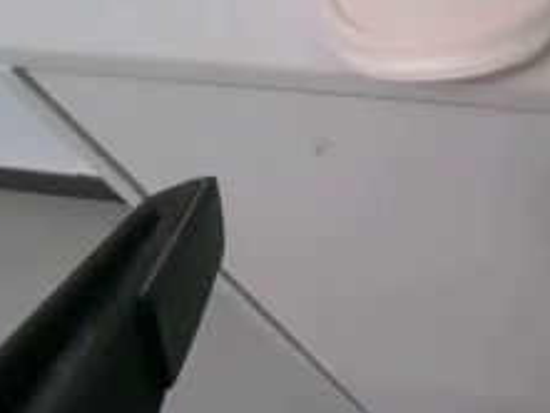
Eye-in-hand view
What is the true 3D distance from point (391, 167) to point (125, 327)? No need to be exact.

about 0.18 m

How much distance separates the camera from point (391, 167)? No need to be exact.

about 0.28 m

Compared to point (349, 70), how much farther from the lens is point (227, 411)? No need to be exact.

about 0.85 m

